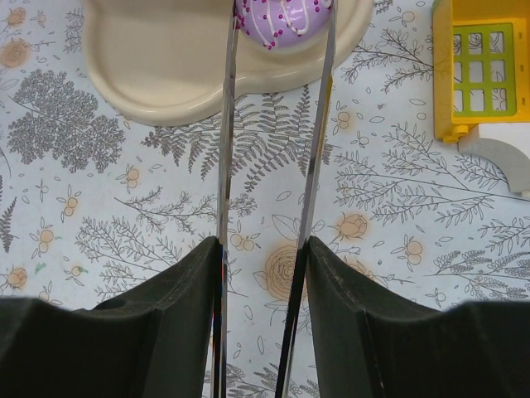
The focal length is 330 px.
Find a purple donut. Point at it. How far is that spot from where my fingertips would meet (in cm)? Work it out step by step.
Where the fingertips would meet: at (262, 244), depth ≈ 14.9 cm
Purple donut: at (280, 25), depth ≈ 18.6 cm
Forward = object depth - fingertip depth = 18.6 - 14.9 = 3.7 cm
Right of the fingertips ≈ 1.0 cm
Down from the fingertips ≈ -12.1 cm
Straight-line distance = √(forward² + right² + down²) = √(3.7² + 1.0² + (-12.1)²) = 12.7 cm
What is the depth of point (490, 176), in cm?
22.6
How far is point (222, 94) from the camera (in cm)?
25.6
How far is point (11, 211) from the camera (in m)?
0.289
